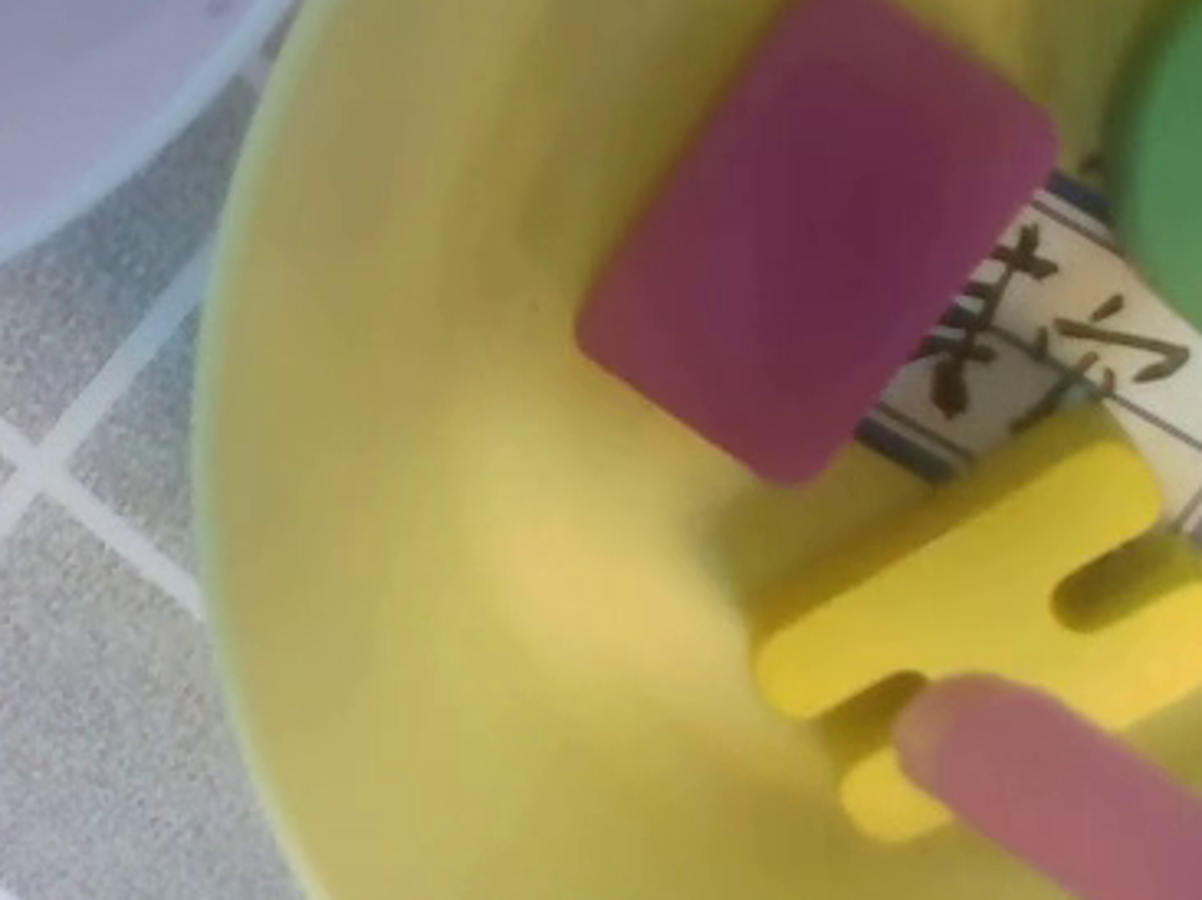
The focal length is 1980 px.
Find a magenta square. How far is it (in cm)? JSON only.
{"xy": [819, 221], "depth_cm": 14.9}
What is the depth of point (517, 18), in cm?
14.4
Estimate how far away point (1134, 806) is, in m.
0.113
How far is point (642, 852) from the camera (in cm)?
16.8
